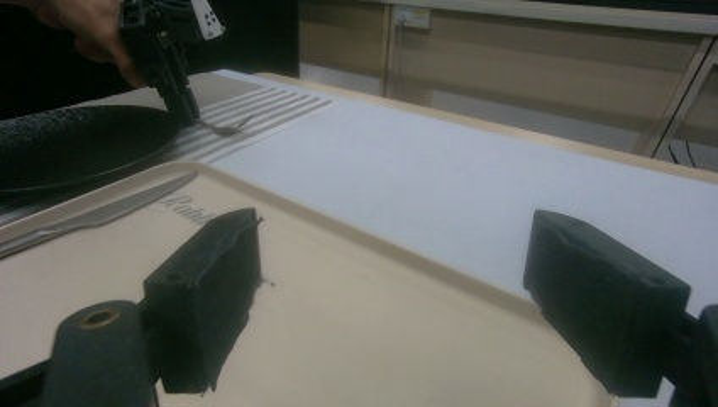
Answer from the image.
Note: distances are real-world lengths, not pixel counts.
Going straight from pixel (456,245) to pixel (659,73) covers 1.446 metres.
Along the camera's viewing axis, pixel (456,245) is 0.284 metres out.
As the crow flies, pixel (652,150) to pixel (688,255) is 1.402 metres.
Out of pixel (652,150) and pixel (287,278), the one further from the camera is pixel (652,150).
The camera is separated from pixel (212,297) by 0.068 metres.
